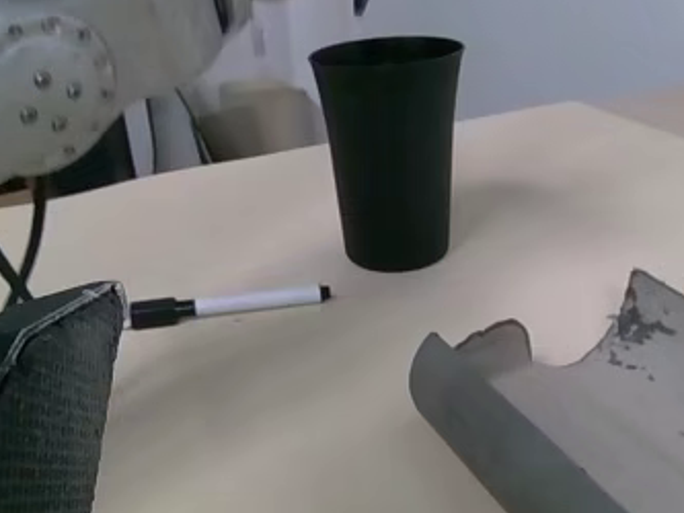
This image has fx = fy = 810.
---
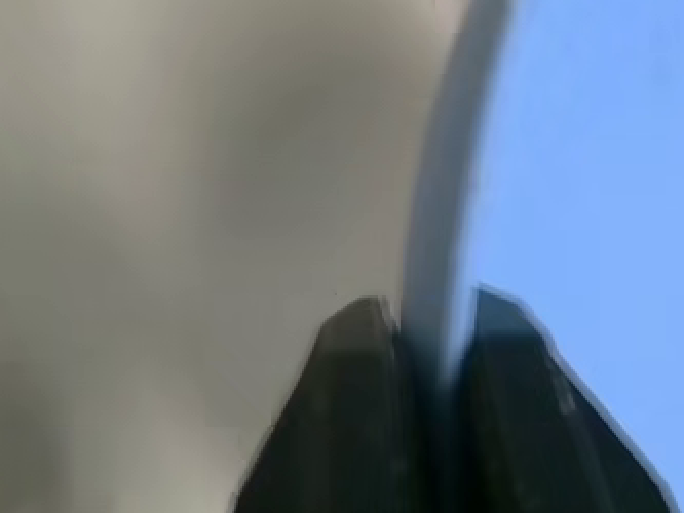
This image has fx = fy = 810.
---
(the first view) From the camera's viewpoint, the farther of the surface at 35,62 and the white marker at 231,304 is the white marker at 231,304.
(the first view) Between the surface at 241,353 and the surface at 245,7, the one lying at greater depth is the surface at 241,353.
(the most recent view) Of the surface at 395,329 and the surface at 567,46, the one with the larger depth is the surface at 567,46.
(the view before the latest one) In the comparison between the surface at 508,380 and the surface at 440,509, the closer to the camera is the surface at 440,509.
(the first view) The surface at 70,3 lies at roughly 24.8 centimeters from the camera.
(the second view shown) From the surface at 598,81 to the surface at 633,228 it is 2.6 centimeters.
